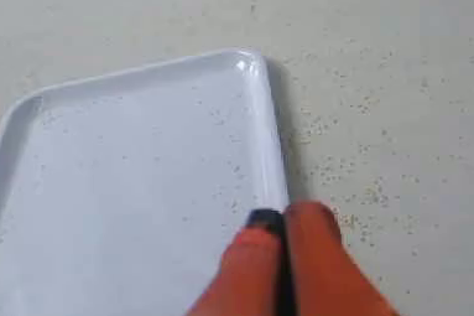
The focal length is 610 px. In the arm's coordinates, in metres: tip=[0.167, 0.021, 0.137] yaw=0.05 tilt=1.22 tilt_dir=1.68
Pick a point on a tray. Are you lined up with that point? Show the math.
Tray: at (108, 228)
Going straight down, the gripper lands: below the picture
Error right in the picture ≈ -0.127 m
Error up in the picture ≈ 0.147 m
Picture right, in the arm's axes = (cos(yaw), sin(yaw)) = (cos(0.05), sin(0.05)) = (0.999, 0.050)
Picture up, in the arm's axes = (-sin(yaw), cos(yaw)) = (-0.050, 0.999)
Move = error right × picture right + error up × picture up = -0.127 × (0.999, 0.050) + 0.147 × (-0.050, 0.999) = (-0.134, 0.141) m
Goal = tip + move = (0.167, 0.021) + (-0.134, 0.141) = (0.033, 0.162) m
Distance to move = √((-0.134)² + 0.141²) = 0.195 m
Lined up (within 0.02 m)? 0.195 ≥ 0.02, so no
